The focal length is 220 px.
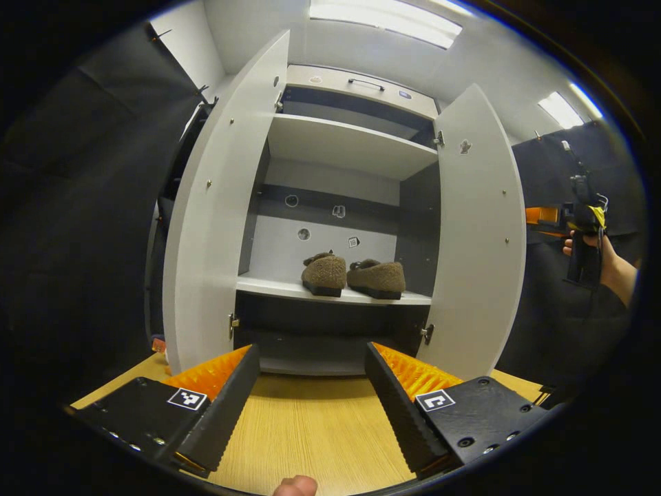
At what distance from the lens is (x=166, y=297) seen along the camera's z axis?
0.162 metres

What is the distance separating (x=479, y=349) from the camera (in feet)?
1.053

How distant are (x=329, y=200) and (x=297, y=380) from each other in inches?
26.90

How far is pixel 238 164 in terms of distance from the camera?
0.311 meters

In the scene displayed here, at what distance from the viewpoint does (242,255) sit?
0.573 metres

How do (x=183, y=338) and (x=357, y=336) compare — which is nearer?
(x=183, y=338)

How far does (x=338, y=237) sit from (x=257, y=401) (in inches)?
25.46

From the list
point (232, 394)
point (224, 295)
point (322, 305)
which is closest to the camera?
point (232, 394)

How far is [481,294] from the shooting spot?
1.195 ft

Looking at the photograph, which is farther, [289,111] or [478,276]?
[289,111]

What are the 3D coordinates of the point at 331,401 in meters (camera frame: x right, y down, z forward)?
(0.008, 0.437, 0.427)

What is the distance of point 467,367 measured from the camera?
32.8 centimetres

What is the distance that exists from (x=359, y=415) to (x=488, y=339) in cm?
34.3

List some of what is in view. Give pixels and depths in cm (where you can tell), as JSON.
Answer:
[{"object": "floor", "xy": [309, 427]}, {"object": "cabinet", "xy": [343, 144], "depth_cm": 60.4}]

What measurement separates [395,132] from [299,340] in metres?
0.878

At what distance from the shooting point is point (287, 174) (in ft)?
2.463

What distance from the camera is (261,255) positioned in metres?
0.745

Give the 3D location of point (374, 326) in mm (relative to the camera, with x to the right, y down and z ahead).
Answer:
(164, 329, 752)
